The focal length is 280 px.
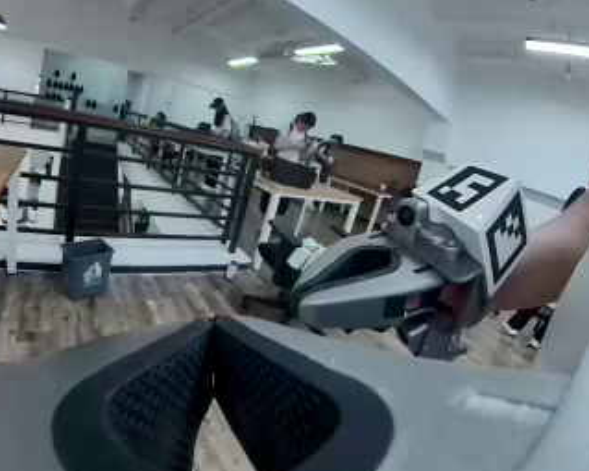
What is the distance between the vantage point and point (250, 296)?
1.89m

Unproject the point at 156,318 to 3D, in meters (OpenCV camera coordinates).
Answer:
(-0.767, 0.513, 1.487)

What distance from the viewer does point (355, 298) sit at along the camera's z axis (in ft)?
0.64

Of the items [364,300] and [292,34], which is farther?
[292,34]

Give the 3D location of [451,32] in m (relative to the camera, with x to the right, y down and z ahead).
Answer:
(2.454, -2.701, 3.292)

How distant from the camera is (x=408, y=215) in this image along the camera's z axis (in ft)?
0.75

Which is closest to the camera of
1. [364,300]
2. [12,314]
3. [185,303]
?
[364,300]

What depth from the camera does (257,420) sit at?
0.09 meters

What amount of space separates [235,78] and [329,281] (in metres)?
6.11

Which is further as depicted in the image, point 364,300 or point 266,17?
point 266,17

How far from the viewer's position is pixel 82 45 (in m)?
3.38

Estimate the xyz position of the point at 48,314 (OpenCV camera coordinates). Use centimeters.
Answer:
(-121.9, 49.2, 110.1)

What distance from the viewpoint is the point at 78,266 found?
1.22 metres

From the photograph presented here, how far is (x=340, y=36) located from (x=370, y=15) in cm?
52.9

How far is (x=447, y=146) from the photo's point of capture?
4177mm

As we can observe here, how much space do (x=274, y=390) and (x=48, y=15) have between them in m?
6.40

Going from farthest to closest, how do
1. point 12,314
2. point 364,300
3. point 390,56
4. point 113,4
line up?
point 113,4 > point 390,56 > point 12,314 > point 364,300

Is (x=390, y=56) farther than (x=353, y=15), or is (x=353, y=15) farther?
(x=390, y=56)

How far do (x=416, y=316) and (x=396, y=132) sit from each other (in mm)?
5322

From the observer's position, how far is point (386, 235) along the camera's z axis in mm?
254

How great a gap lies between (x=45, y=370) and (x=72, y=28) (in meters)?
6.25

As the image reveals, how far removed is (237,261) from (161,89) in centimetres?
432.0

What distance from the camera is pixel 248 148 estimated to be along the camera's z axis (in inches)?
81.03
